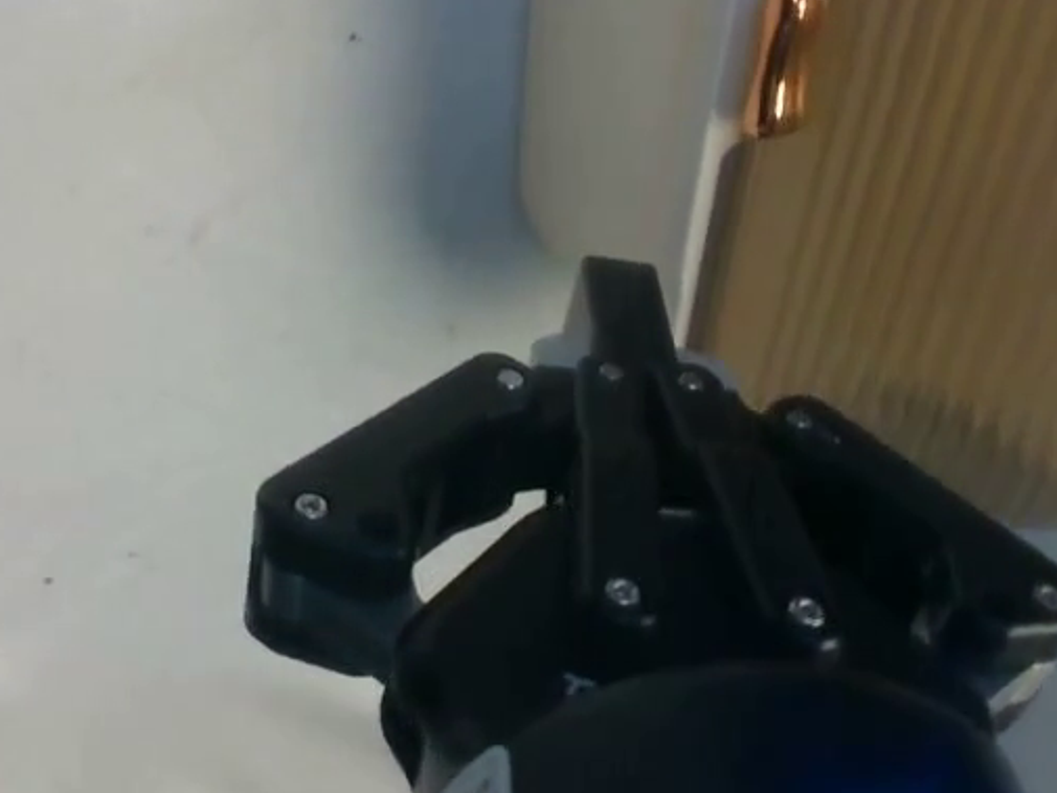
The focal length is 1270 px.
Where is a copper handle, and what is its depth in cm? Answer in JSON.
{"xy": [767, 101], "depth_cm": 34.4}
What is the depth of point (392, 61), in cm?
45.4
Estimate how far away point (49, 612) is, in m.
0.542
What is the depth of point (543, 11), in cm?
45.4
